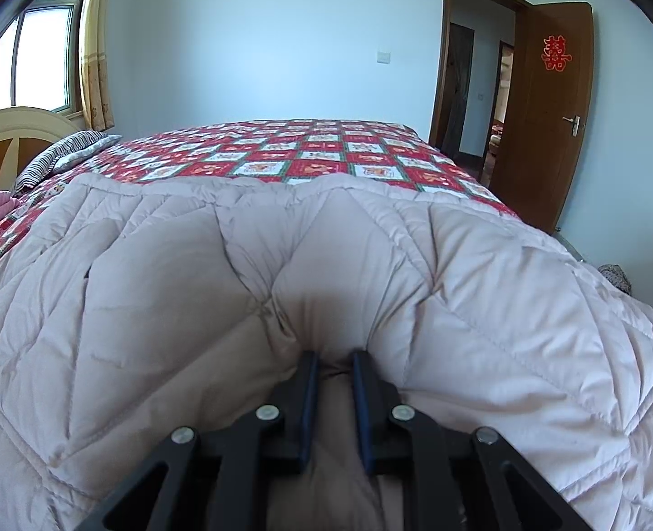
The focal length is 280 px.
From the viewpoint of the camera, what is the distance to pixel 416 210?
164mm

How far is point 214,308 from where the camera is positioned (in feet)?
0.36

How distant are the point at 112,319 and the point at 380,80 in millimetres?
2194

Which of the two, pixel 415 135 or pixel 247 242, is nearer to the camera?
pixel 247 242

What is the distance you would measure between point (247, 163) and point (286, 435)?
19.20 inches

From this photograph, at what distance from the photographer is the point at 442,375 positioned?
0.305 ft

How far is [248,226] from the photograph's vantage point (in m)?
0.16

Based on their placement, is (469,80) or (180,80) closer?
(180,80)

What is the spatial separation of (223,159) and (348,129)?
0.48 metres

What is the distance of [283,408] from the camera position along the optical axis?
7.2 centimetres

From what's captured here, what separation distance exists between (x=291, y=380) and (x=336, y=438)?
26 mm

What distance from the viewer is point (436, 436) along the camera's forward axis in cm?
5.7

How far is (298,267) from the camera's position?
137mm

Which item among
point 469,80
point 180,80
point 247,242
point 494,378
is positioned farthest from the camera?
point 469,80

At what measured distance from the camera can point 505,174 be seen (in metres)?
2.10

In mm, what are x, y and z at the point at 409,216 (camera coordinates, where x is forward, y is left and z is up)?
(159, -49, 30)

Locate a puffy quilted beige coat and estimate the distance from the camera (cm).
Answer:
(430,262), 13.1 cm

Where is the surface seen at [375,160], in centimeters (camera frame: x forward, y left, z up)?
(51.1, -9.3, 20.5)
